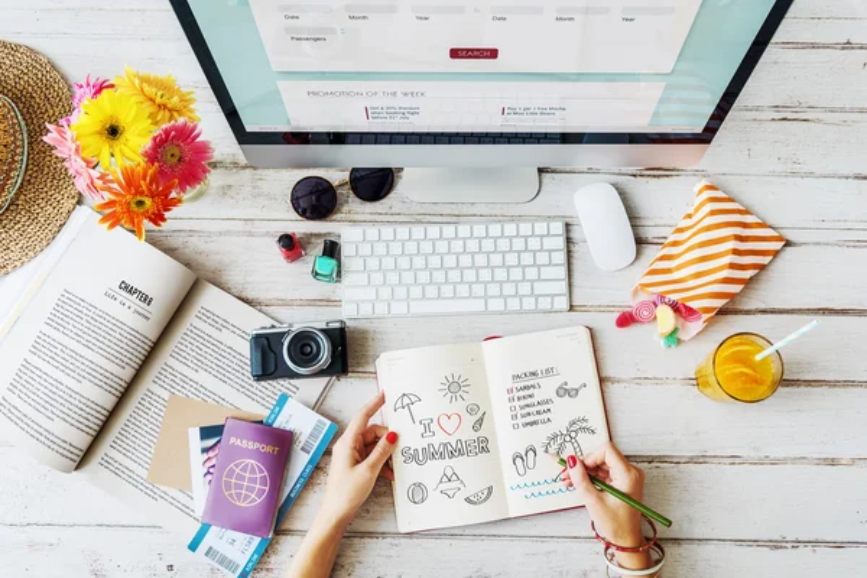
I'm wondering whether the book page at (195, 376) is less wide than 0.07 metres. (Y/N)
N
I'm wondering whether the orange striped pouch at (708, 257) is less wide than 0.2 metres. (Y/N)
Y
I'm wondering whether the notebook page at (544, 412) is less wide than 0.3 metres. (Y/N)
Y
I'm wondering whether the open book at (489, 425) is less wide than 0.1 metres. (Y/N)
N
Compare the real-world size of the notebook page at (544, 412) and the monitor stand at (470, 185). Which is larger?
The notebook page
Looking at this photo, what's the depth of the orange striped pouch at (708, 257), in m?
1.22 metres
